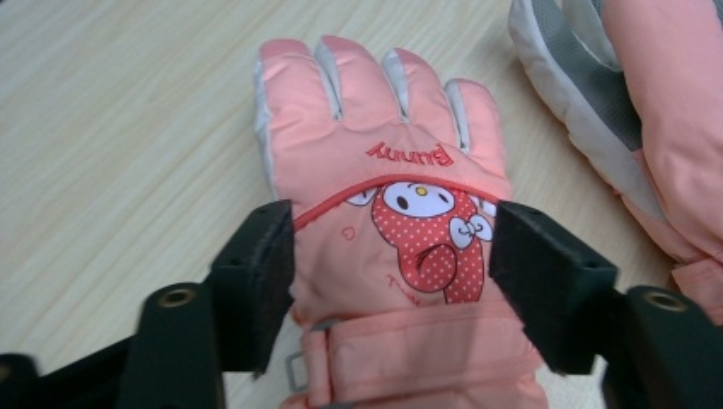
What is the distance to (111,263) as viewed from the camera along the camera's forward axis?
180mm

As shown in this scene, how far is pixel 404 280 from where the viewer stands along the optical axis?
0.111 metres

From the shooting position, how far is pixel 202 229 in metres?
0.183

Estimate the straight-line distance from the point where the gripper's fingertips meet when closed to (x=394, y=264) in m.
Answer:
0.011

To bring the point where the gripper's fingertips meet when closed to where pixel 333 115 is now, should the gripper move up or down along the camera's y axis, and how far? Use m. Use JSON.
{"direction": "up", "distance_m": 0.046}

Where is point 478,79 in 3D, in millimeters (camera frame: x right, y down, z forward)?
(64, -69, 203)

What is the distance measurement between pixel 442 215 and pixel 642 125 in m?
0.097

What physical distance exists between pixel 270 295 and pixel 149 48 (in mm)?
236

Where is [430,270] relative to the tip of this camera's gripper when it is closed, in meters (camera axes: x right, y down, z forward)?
(0.012, 0.013, 0.000)

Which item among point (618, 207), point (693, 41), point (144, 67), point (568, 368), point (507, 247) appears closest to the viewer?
point (568, 368)

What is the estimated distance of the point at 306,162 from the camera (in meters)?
0.138

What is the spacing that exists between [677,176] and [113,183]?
0.834 feet

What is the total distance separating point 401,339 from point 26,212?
21.8 cm

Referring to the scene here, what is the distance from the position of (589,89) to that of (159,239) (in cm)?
21.1

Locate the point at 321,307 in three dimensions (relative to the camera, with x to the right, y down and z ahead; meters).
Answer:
(-0.012, 0.031, 0.113)

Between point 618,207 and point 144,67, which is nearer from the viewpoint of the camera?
point 618,207

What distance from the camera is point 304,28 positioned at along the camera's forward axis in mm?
232

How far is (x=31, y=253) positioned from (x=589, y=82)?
0.281m

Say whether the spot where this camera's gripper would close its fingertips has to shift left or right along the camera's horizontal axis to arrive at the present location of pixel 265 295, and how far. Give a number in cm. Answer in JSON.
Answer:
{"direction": "left", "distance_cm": 2.9}

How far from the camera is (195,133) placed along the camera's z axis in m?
0.207

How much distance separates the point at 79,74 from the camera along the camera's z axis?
237 mm

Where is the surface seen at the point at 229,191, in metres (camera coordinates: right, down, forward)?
(-0.068, -0.007, 0.190)

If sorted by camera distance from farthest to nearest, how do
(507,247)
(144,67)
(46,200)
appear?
(144,67)
(46,200)
(507,247)

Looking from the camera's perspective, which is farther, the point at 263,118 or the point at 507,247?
the point at 263,118

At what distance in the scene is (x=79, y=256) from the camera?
0.184 meters

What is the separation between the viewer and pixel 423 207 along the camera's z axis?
0.127 meters

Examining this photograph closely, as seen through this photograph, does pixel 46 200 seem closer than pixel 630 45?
No
